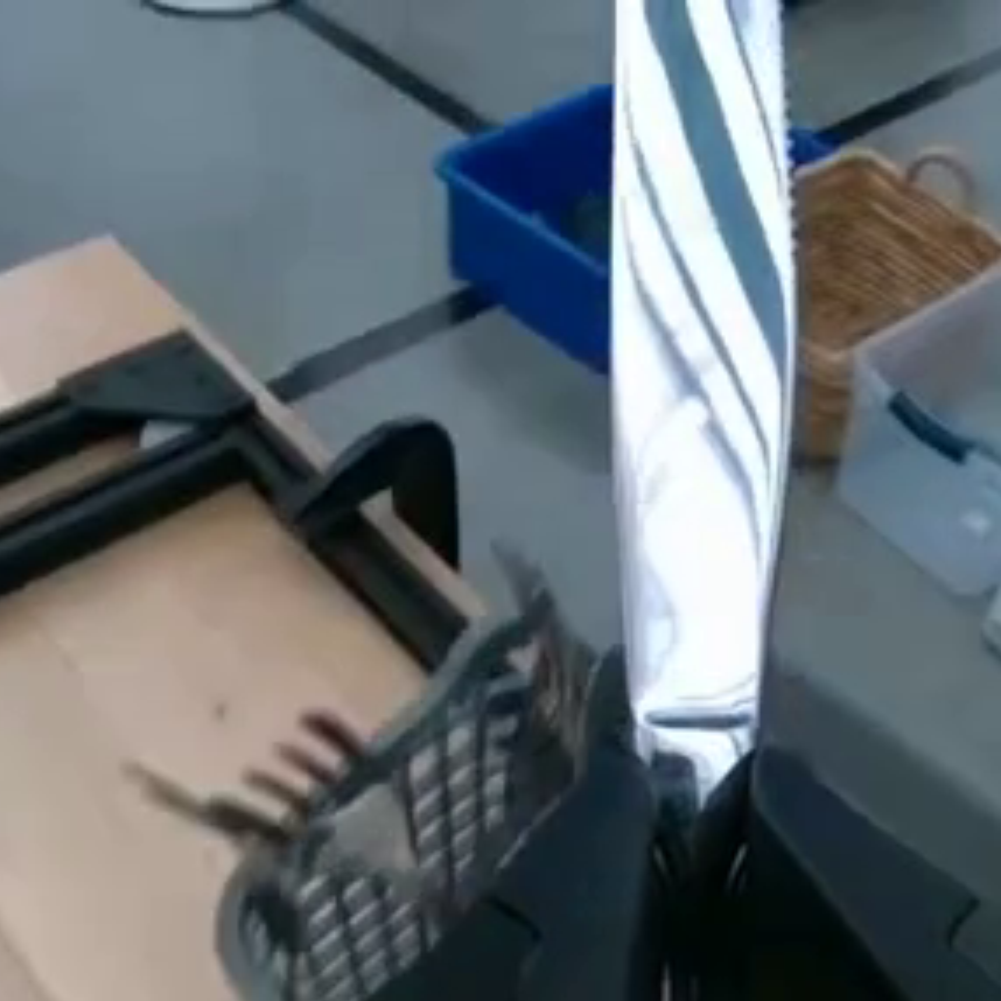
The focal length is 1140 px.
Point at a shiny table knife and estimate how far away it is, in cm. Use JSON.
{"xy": [694, 348], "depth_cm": 11.4}
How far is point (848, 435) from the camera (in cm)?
158.2
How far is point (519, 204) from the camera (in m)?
1.909
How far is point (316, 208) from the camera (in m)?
2.044
